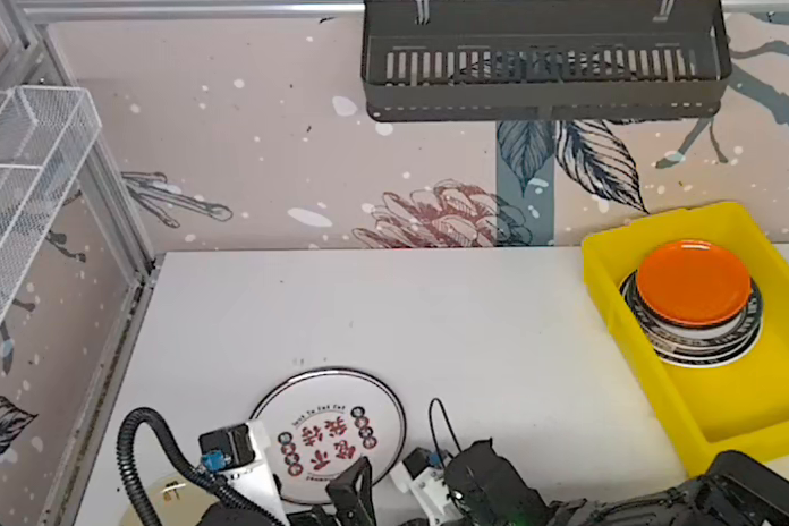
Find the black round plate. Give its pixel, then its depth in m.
(731, 338), 1.085 m
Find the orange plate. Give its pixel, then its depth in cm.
(686, 285), 112.8 cm
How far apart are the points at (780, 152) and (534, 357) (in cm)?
46.1
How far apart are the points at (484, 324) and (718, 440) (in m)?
0.38
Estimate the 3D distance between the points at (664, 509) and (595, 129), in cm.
66.6
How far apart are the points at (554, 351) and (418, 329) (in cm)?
19.6
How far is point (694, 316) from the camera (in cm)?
110.3
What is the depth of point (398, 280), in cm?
123.3
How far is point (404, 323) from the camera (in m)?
1.17
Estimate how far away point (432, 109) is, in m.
0.95
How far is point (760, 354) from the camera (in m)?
1.11
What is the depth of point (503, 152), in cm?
117.8
